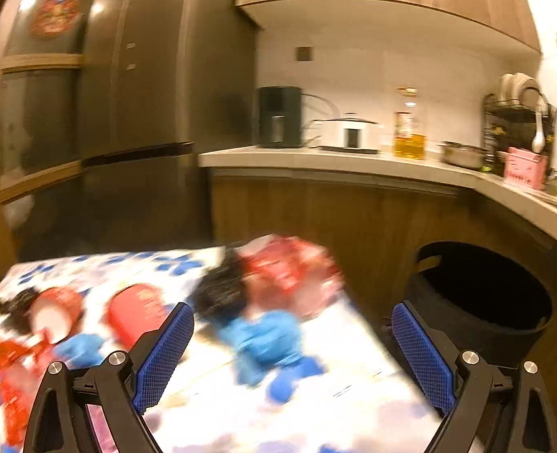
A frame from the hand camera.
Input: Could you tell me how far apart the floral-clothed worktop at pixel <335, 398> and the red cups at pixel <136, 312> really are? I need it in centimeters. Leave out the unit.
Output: 20.6
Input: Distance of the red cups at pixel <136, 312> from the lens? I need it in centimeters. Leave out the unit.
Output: 20.6
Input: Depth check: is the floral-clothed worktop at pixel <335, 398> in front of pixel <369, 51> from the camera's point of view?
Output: yes
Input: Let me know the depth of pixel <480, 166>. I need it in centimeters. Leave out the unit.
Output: 86.9
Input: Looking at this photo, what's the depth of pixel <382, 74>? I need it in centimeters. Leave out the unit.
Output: 106.7
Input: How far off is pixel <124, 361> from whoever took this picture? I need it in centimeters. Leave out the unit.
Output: 6.2
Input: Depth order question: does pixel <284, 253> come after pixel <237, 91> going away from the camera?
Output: no
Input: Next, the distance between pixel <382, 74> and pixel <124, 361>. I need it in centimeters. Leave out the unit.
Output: 144.7
